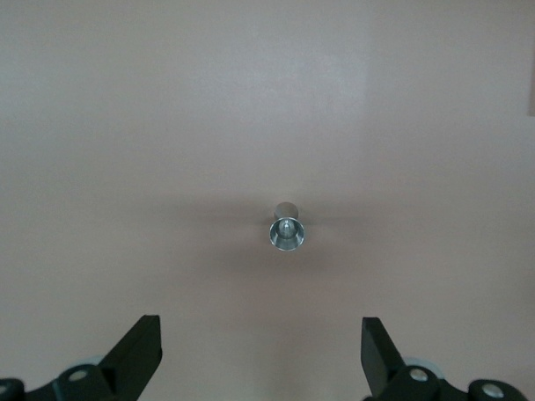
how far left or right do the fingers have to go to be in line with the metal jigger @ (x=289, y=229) Right: 16 mm.
